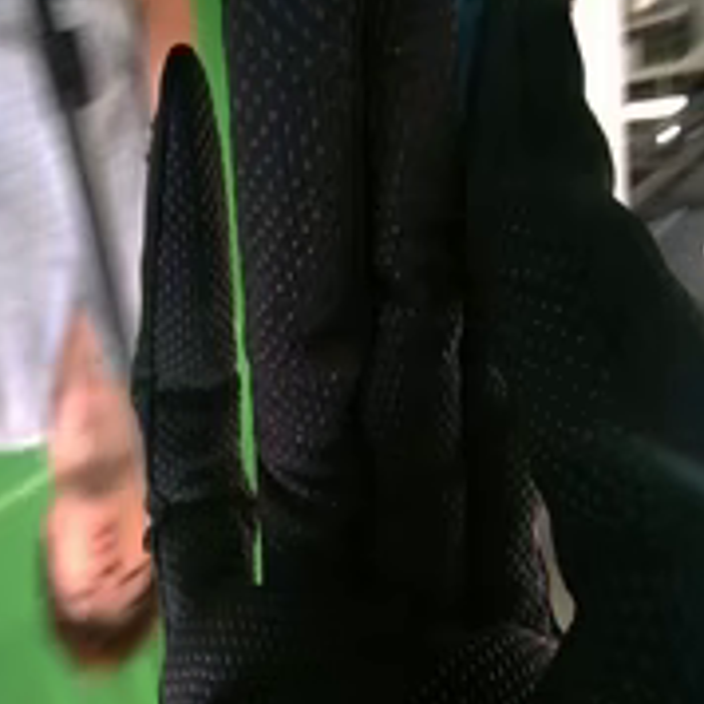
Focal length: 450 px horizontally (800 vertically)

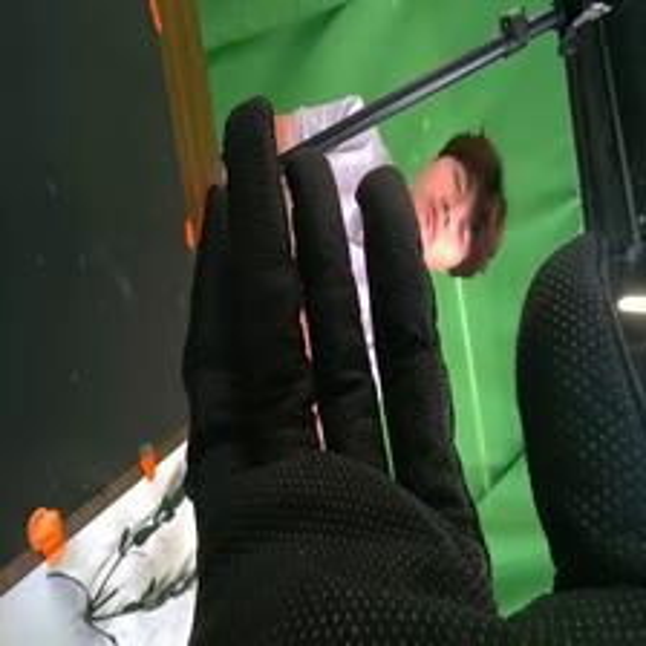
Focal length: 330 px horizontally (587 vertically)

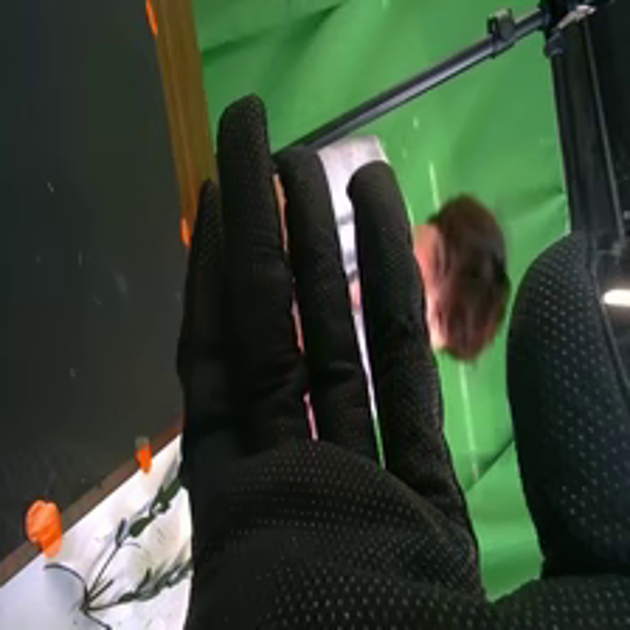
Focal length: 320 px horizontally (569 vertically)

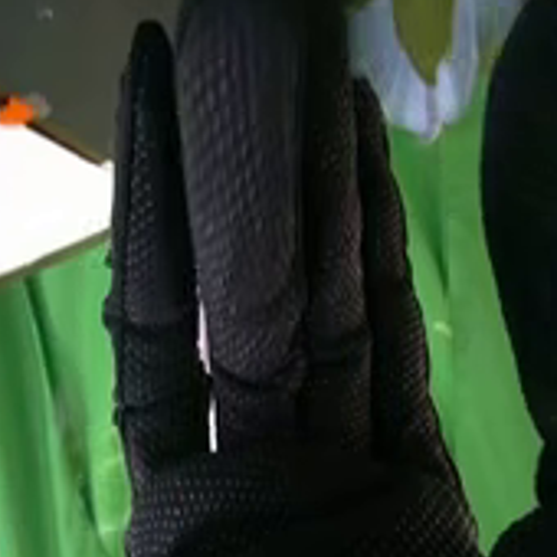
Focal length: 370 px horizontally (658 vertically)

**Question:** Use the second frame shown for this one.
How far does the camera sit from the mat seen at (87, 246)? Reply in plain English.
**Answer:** Estimated at 9.7 inches.

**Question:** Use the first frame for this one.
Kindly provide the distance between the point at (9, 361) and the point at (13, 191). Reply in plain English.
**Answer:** It comes to 5.0 inches.

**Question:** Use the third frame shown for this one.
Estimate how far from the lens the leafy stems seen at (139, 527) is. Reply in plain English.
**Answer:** About 10.0 inches from the camera.

